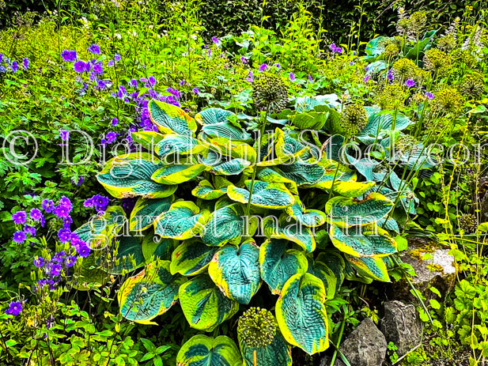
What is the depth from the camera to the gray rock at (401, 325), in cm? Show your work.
Edge pixels: (400, 301), (400, 357)
Physical span parallel to the image plane ≈ 26.9 cm
Apparent span = 357 - 301 = 56 px
Focal length ≈ 370 px
Distance from the camera = focal length * physical span / apparent span = 370 * 26.9 / 56 = 177.7 cm
